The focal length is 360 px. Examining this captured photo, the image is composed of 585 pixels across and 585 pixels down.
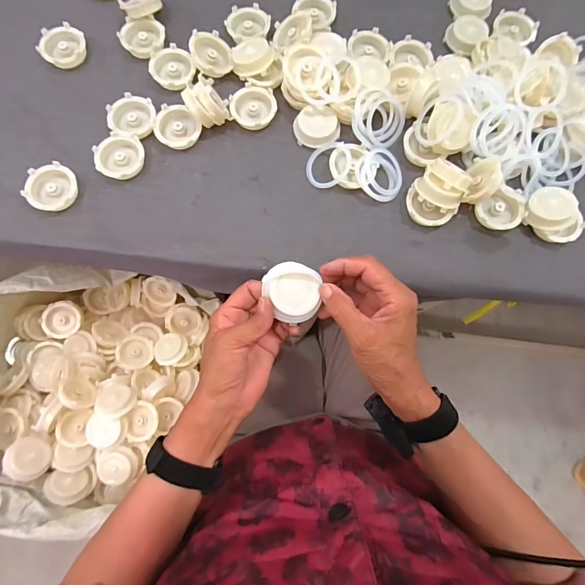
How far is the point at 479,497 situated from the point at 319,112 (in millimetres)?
446

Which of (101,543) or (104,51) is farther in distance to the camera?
(104,51)

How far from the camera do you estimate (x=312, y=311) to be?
0.341 meters

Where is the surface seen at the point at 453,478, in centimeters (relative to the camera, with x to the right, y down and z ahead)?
(14.2, 16.4, 31.9)

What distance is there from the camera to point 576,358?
105.8 centimetres

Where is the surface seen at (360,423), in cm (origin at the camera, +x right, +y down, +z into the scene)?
(9.3, 18.0, 49.8)

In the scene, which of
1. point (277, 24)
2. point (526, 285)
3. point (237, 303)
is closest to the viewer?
point (237, 303)

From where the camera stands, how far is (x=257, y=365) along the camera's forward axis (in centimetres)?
35.8

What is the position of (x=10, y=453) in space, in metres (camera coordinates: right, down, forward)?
(-0.388, 0.222, 0.497)

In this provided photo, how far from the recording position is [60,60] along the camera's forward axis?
1.563ft

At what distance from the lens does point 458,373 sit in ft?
3.627

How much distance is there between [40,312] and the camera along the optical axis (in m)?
0.608

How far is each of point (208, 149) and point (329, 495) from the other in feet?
1.335

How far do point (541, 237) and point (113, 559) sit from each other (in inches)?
21.87

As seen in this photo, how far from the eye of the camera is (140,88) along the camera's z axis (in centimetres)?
47.7

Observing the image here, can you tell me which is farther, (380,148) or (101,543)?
(380,148)

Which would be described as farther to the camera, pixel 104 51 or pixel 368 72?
pixel 104 51

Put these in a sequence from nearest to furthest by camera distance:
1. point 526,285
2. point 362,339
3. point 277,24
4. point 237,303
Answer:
point 362,339 → point 237,303 → point 526,285 → point 277,24

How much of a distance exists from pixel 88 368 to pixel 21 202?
0.281m

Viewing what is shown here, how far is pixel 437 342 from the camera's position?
110.6cm

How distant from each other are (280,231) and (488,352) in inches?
37.49

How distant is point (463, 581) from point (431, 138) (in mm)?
431

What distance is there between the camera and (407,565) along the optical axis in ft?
0.788
